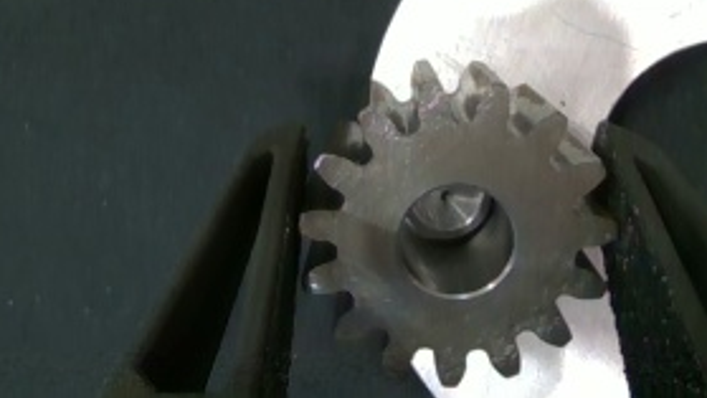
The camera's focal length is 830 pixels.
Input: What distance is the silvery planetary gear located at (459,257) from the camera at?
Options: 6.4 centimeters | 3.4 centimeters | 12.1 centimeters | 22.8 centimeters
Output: 12.1 centimeters
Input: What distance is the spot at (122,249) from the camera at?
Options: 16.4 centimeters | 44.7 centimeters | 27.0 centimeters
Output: 16.4 centimeters
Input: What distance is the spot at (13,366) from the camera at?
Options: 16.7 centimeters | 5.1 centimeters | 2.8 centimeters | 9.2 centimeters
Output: 16.7 centimeters
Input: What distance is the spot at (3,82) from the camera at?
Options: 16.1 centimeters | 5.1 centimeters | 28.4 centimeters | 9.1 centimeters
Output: 16.1 centimeters
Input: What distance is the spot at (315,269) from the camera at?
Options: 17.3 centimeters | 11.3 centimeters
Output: 11.3 centimeters
